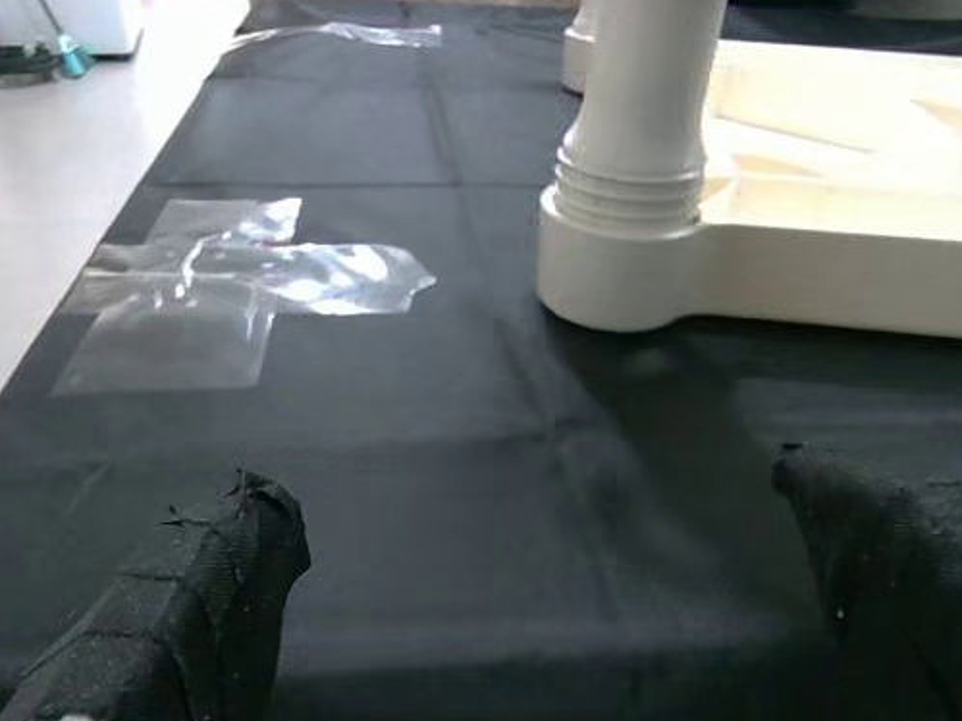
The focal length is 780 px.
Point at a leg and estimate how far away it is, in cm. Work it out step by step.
Pixel: (619, 213)
Endpoints: (571, 130), (700, 145)
Span in pixels = √((700 − 571)² + (145 − 130)²) = 130 px
Physical span ≈ 3.6 cm
Distance from the camera = focal length × physical span ÷ span in pixels = 780 × 3.6 ÷ 130 = 21.6 cm
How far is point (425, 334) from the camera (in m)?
0.226
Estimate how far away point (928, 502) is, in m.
0.078
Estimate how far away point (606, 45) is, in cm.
20.5
